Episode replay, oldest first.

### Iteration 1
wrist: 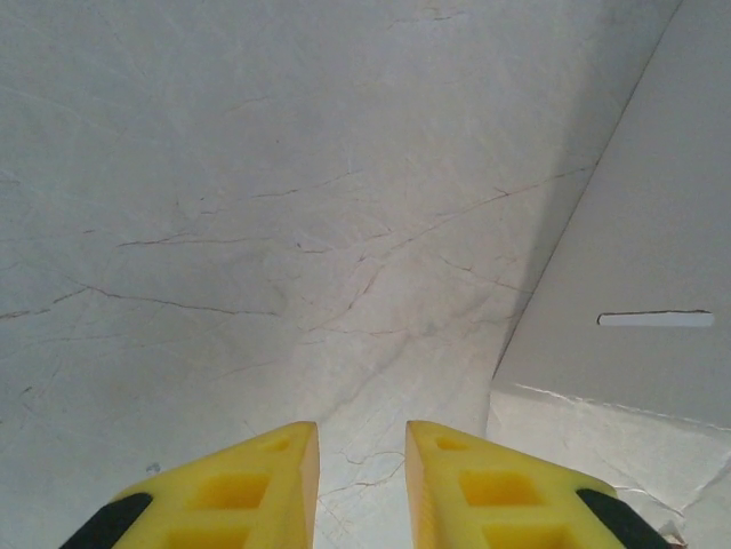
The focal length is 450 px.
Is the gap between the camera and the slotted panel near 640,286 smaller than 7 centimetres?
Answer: no
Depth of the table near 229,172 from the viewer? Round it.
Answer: 15 centimetres or so.

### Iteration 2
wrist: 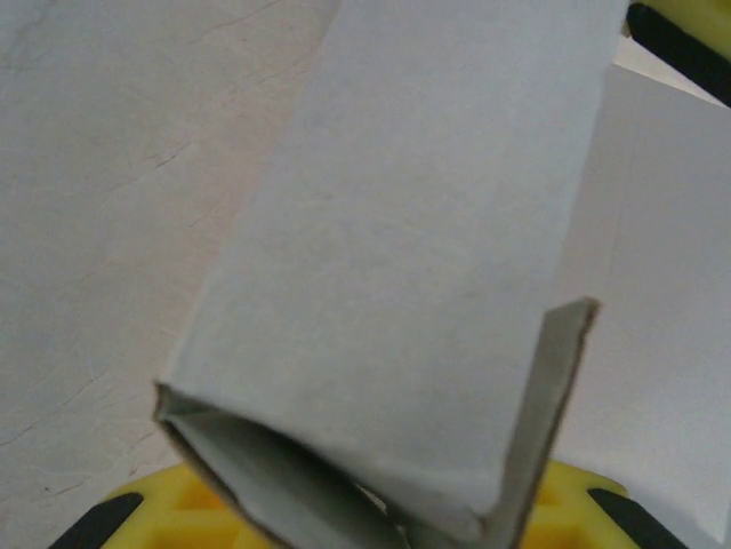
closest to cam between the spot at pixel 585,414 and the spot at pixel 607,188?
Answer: The spot at pixel 585,414 is nearer the lens.
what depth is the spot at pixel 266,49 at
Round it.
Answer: The spot at pixel 266,49 sits about 19 centimetres away.
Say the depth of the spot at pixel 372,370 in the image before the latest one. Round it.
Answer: Estimated at 17 centimetres.
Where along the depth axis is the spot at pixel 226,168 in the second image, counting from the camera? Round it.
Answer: That's 17 centimetres.
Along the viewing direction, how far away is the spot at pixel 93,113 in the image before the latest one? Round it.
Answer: 14 centimetres or so.
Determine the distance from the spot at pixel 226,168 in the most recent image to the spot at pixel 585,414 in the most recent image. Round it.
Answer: Approximately 17 centimetres.
